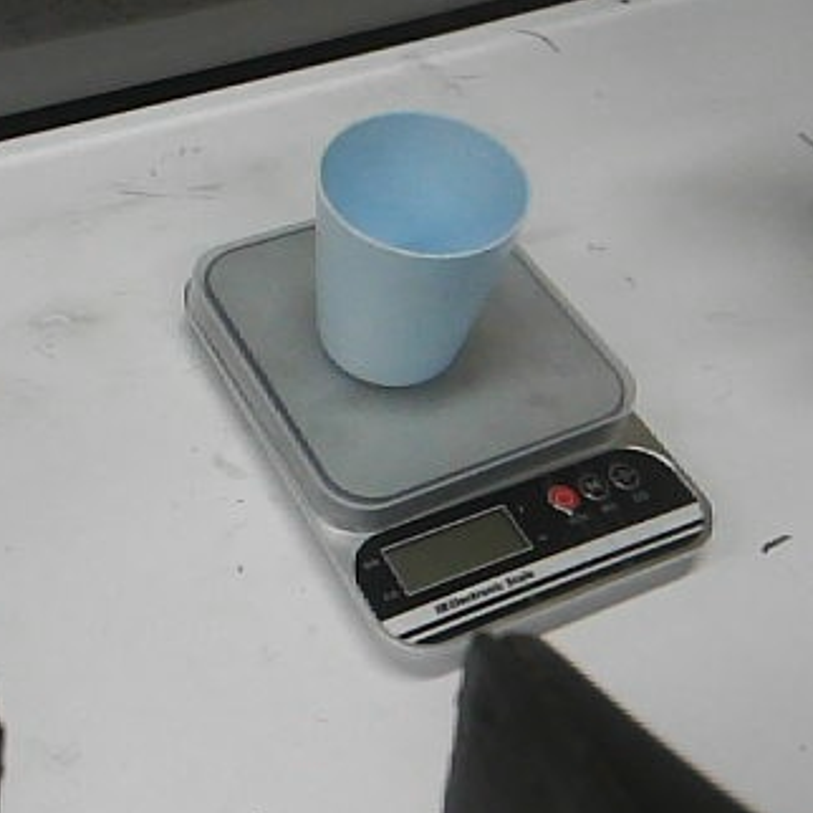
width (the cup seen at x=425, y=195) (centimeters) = 6.7
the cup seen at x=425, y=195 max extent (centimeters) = 10.0
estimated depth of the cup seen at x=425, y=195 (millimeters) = 469
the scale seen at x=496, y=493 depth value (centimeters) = 47.2
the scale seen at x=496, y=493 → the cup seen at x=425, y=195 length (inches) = 4.6
